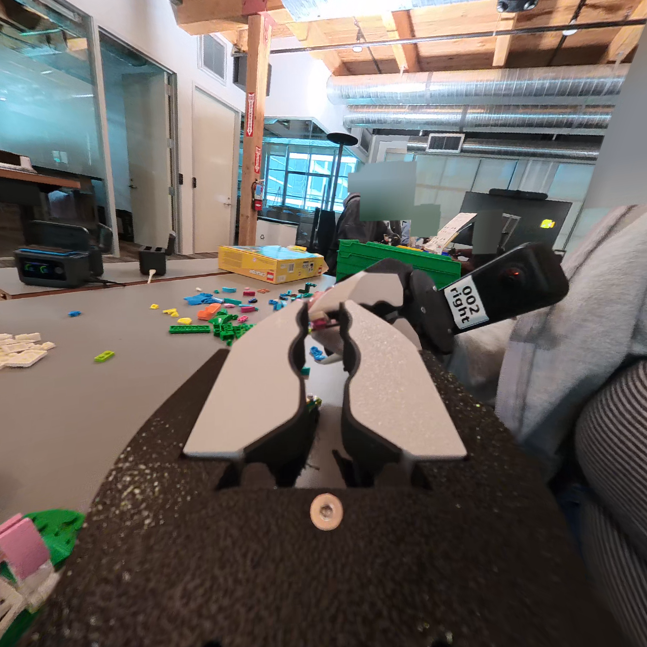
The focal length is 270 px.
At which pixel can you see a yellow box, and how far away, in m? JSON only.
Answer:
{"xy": [269, 262], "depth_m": 0.660}

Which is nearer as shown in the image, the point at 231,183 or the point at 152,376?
the point at 152,376

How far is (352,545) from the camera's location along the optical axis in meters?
0.045

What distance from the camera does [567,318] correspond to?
0.669 feet

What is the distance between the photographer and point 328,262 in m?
2.149

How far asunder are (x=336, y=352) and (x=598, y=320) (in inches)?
7.38

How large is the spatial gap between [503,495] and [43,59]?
4598 millimetres

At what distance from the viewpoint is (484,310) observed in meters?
0.215

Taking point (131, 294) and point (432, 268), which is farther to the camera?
point (432, 268)

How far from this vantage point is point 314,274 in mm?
843

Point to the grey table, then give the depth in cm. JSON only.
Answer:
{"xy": [70, 402], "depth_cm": 21.0}

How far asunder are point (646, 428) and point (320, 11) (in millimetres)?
3670

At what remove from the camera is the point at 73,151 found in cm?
301.9

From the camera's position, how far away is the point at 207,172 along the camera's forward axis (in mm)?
4453

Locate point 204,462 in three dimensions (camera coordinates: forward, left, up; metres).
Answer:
(0.061, 0.027, -0.031)

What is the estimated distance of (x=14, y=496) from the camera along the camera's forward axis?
14.4cm

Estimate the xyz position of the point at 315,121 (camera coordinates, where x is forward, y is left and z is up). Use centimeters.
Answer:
(455.1, 13.3, 338.7)

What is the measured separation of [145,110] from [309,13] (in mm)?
2649

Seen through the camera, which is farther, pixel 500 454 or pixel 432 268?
pixel 432 268
